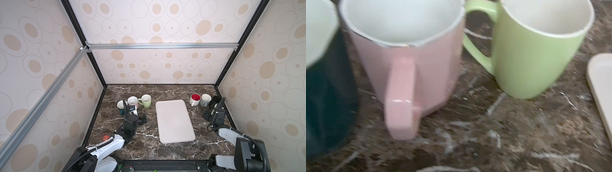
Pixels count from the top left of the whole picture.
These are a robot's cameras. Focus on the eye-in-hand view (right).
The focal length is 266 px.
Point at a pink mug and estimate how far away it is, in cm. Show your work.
Location: (409, 49)
Edge pixels: (362, 65), (464, 23)
Span in pixels = √((464 - 362)² + (65 - 23)²) = 110 px
Physical span ≈ 7.4 cm
Depth = focal length × physical span / span in pixels = 266 × 7.4 / 110 = 17.9 cm
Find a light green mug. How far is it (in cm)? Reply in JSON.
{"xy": [535, 41], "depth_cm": 20.7}
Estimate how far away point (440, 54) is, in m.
0.180
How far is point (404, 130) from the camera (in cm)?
15.8
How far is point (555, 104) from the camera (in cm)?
28.9
